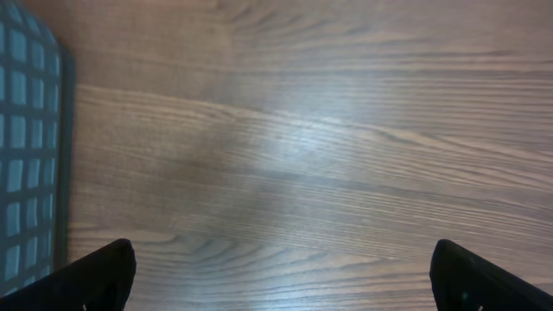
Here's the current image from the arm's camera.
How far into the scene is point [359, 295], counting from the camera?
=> About 35 cm.
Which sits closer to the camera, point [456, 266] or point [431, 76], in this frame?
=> Point [456, 266].
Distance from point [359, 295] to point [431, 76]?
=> About 29 cm.
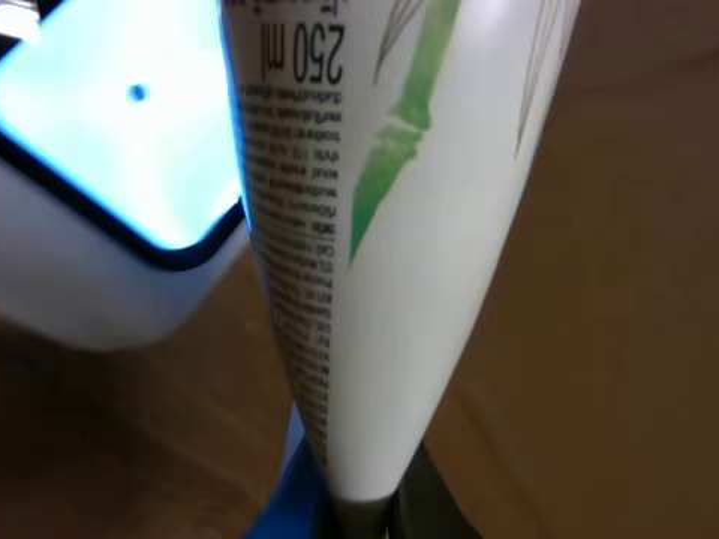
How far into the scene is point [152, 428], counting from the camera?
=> About 20 cm.
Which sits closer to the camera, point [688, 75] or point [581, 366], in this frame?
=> Point [688, 75].
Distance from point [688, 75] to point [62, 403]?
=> About 25 cm.
